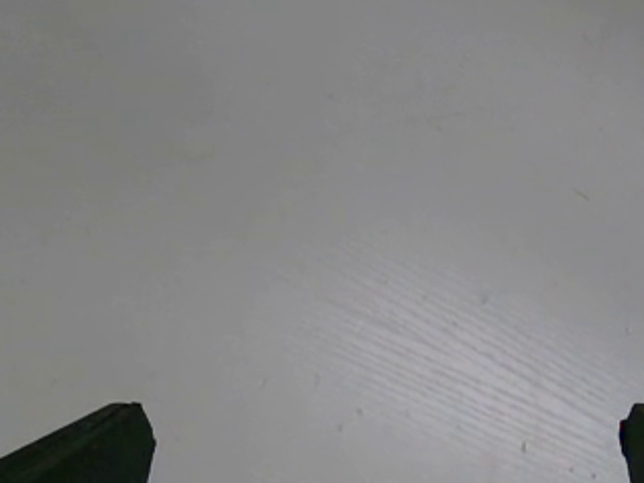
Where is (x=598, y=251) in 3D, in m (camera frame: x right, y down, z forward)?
(0.155, 0.005, 0.436)

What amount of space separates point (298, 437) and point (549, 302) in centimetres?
15.4

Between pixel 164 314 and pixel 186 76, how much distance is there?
0.120 meters

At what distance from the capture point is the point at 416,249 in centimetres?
41.2

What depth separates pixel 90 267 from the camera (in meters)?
0.375

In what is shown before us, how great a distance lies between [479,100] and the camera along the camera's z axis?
1.464 ft

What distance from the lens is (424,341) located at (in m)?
0.399

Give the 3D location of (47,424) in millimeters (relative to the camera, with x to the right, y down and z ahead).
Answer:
(-117, 79, 351)

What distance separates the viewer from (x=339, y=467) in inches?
14.63

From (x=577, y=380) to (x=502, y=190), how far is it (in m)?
0.111

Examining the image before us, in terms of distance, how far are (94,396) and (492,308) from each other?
0.199 meters

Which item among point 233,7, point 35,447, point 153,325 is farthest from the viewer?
point 233,7

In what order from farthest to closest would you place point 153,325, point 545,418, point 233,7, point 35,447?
1. point 233,7
2. point 545,418
3. point 153,325
4. point 35,447

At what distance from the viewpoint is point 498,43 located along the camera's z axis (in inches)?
18.09

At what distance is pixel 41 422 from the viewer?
351mm

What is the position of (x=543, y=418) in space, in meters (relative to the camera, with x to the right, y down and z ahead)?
(0.115, 0.092, 0.401)

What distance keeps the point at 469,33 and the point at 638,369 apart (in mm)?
211

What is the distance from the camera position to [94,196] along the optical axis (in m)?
0.385

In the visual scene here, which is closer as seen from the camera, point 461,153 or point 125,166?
point 125,166

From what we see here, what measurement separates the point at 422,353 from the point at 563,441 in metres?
0.089

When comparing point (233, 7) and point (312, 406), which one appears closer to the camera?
point (312, 406)

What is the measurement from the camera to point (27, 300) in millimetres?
365

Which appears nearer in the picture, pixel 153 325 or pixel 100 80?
pixel 153 325
